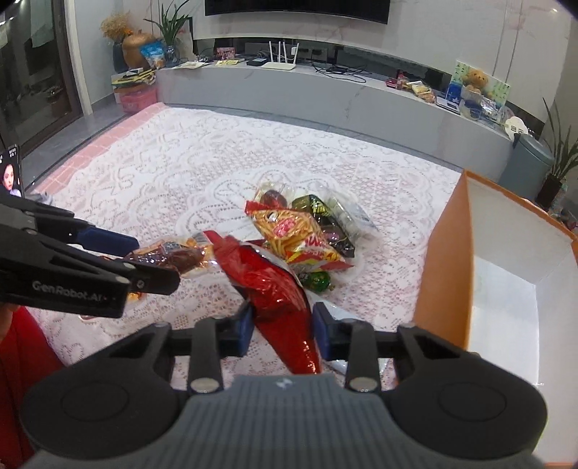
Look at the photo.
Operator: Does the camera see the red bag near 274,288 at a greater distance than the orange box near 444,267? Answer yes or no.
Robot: No.
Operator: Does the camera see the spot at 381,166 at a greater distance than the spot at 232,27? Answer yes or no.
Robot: No.
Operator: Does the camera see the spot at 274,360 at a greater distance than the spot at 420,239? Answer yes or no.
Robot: No.
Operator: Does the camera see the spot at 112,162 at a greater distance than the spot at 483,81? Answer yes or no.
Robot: No.
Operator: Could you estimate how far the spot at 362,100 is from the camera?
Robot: Approximately 1295 millimeters.
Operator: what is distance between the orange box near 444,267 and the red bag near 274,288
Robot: Approximately 184 millimeters.
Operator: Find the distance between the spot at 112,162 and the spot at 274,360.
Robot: Approximately 483 millimeters.
